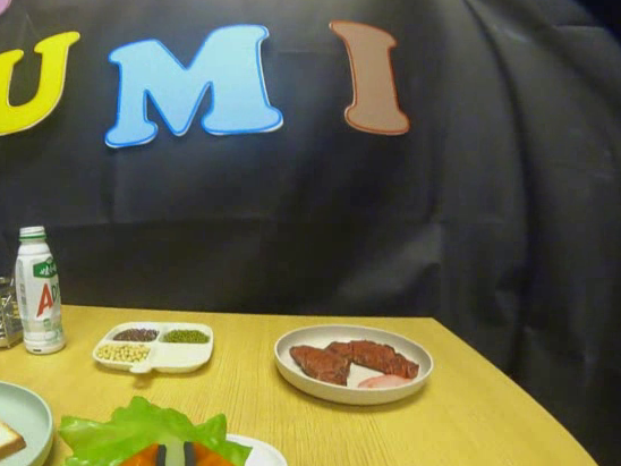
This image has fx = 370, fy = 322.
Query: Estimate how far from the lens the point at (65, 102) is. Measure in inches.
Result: 25.0 in
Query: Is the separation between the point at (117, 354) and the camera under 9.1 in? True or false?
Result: false
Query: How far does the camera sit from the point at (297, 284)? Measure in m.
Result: 0.720 m
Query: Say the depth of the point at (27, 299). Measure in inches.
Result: 15.0 in
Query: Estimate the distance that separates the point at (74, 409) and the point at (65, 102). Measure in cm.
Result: 73.3 cm
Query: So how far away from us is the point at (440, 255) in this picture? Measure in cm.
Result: 75.4 cm
